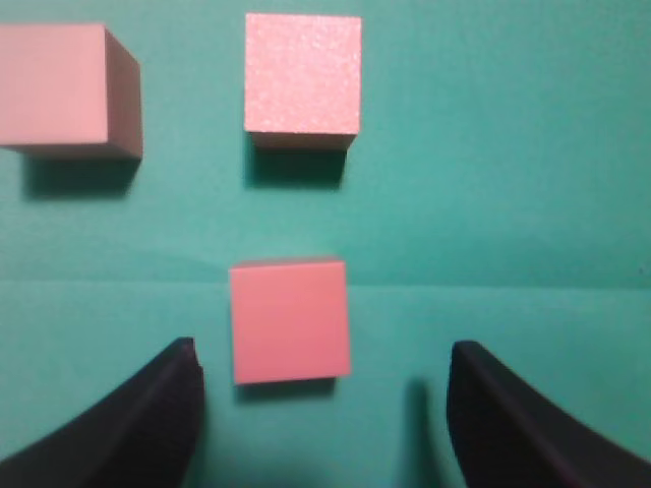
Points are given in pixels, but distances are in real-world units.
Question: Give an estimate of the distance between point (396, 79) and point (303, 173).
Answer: They're about 4.3 cm apart.

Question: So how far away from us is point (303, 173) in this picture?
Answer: It's roughly 16.0 cm from the lens.

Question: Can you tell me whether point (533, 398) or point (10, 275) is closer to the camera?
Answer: Going with point (533, 398).

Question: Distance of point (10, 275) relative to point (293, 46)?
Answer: ~11.1 cm

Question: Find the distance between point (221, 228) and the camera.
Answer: Maybe 15.8 cm.

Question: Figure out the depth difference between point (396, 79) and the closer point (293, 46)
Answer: It's 3.4 cm farther away.

